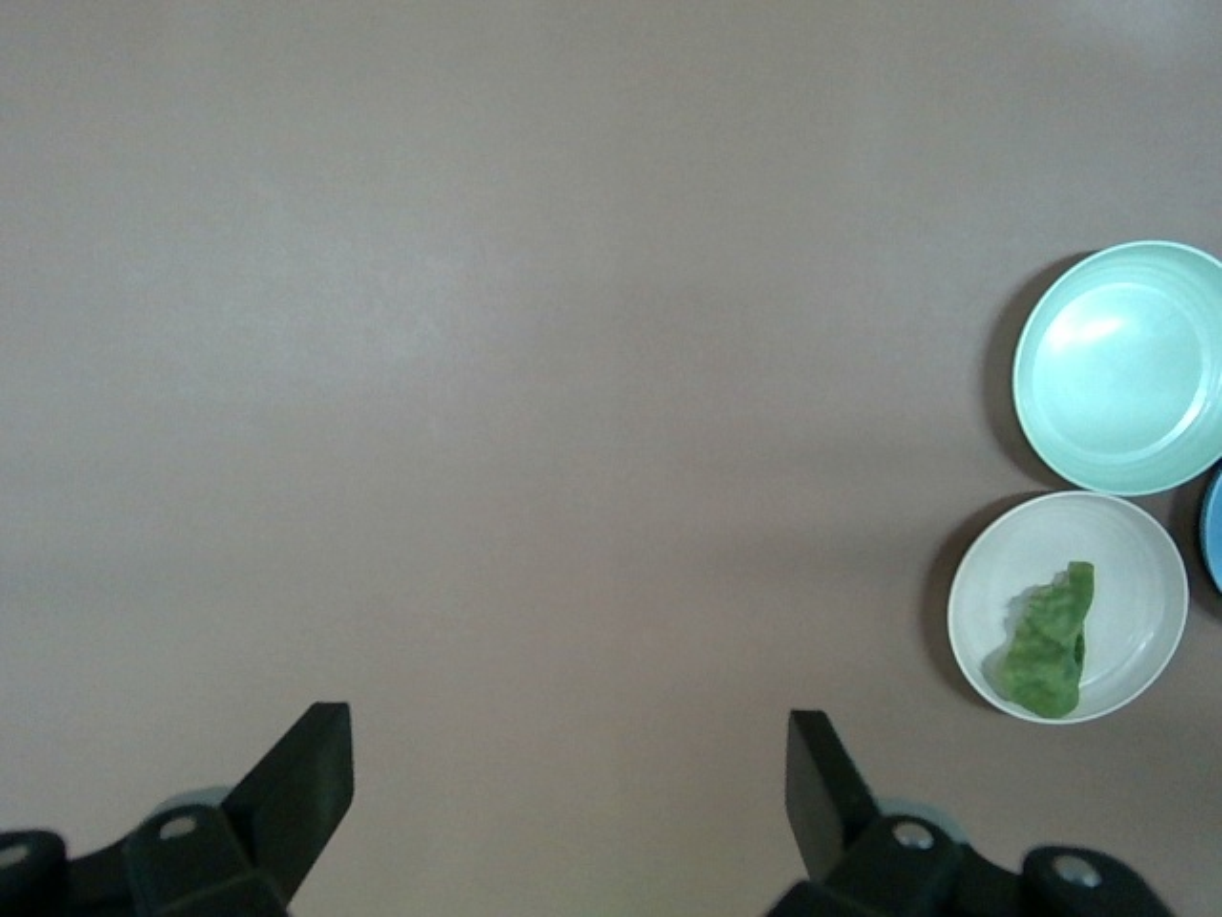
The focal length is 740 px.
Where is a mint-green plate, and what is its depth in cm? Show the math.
Location: (1117, 362)
Edge pixels: (1116, 247), (1116, 493)
Size in the image = 493 - 247 = 246 px
Physical size: about 19.3 cm
Distance = focal length * physical size / size in the image = 740 * 19.3 / 246 = 58.1 cm
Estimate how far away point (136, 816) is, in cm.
64.0
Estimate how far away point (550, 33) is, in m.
0.561
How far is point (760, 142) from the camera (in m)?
0.574
